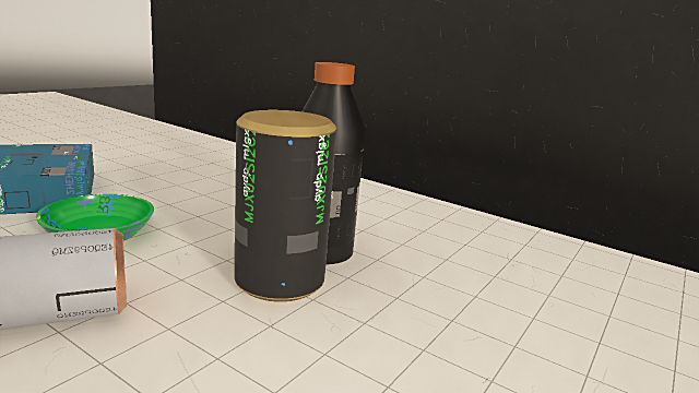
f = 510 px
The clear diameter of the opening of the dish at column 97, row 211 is 82 mm.
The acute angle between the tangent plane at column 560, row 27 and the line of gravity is 0°.
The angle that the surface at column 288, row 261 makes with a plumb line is 0°.
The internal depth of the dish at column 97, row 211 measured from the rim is 16 mm.
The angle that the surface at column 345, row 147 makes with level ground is 90°.
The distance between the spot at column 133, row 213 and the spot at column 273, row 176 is 204 mm.
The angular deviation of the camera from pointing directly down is 71°.
